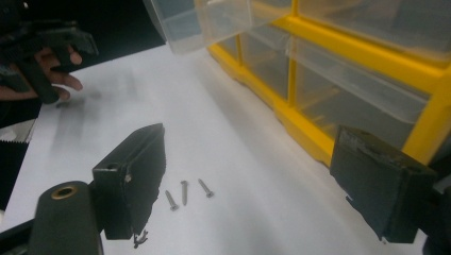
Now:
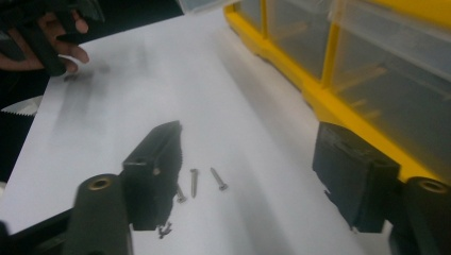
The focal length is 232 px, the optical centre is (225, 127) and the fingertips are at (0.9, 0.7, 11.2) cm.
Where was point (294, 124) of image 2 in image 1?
[268, 138]
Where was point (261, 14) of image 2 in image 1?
[236, 45]
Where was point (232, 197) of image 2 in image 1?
[218, 203]
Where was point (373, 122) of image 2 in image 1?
[330, 133]
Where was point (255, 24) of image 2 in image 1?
[232, 53]
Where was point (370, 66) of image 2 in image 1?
[326, 87]
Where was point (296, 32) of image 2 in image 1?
[267, 59]
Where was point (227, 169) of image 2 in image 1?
[212, 179]
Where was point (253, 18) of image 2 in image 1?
[230, 47]
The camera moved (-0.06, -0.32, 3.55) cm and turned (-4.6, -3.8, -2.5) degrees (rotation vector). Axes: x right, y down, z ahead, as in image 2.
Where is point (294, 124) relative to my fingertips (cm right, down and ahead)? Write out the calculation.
Match in image 1: (268, 138)
Lens distortion: small
With the camera's turn undone = (268, 138) rotated by (4.6, 3.8, 2.5) degrees = (284, 122)
Disparity in x = 284 - 294 = -10 px
Pixels from centre = 284 - 225 = 59 px
Depth = (focal length * move right - pixels from centre * move ahead) / disparity = (232 * (-0.06) - 59 * 3.55) / (-10) = (-13.92 - 209.45) / (-10) = -223.37 / (-10) = 22.3 cm
Right of the camera = (x - centre x) * depth / focal length = (294 - 225) * 22.3 / 232 = 6.6 cm
Down from the camera = (y - centre y) * depth / focal length = (124 - 127) * 22.3 / 232 = -0.3 cm
From the fingertips = (right, down, depth) - fingertips = (6.6, -0.3, 22.3) - (0.9, 0.7, 11.2) = (5.7, -1.0, 11.1) cm
Between the fingers? no
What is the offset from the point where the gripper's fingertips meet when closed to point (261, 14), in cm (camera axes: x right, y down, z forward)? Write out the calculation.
Match in image 1: (236, 45)
Lens distortion: small
With the camera's turn undone = (236, 45) rotated by (4.6, 3.8, 2.5) degrees = (256, 24)
Disparity in y = 24 - 14 = 10 px
Pixels from centre = 24 - 127 = -103 px
Depth = (focal length * move down - pixels from centre * move ahead) / disparity = (232 * (-0.32) - (-103) * 3.55) / 10 = (-74.24 - (-365.65)) / 10 = 291.41 / 10 = 29.1 cm
Right of the camera = (x - centre x) * depth / focal length = (261 - 225) * 29.1 / 232 = 4.5 cm
Down from the camera = (y - centre y) * depth / focal length = (14 - 127) * 29.1 / 232 = -14.2 cm
From the fingertips = (right, down, depth) - fingertips = (4.5, -14.2, 29.1) - (0.9, 0.7, 11.2) = (3.6, -14.9, 17.9) cm
Between the fingers? no
